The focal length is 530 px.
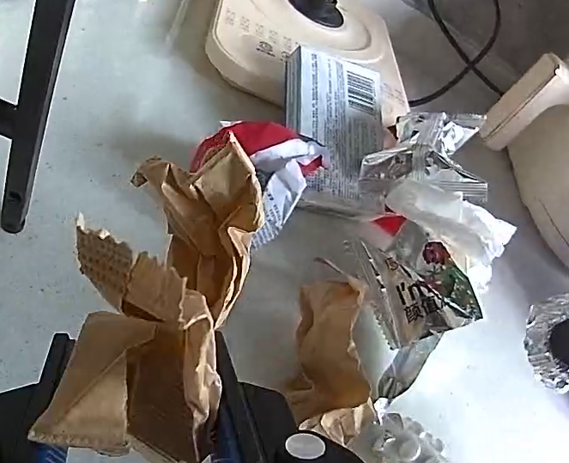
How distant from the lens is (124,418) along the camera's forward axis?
0.08m

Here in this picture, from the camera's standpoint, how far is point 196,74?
1.176ft

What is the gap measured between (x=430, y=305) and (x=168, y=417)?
205mm

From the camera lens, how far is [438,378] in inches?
12.24

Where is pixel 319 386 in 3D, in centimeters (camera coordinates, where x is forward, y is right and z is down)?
(23.1, 1.8, 6.9)

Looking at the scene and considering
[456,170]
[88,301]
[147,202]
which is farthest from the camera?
[456,170]

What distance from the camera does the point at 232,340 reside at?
25.3cm

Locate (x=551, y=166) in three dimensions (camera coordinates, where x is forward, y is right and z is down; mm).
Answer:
(459, 261, -58)

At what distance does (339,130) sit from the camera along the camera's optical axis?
0.33m

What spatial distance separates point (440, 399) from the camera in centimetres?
30.2

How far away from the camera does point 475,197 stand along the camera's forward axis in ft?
0.97

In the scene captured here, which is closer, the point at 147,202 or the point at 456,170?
the point at 147,202

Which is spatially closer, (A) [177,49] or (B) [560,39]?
(A) [177,49]

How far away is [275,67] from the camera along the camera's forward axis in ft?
1.17

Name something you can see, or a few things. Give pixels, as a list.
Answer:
- black wire rack (50,10)

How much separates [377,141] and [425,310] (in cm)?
12.1

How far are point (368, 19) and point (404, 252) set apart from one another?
282mm

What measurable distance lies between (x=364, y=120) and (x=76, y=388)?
28.9 cm
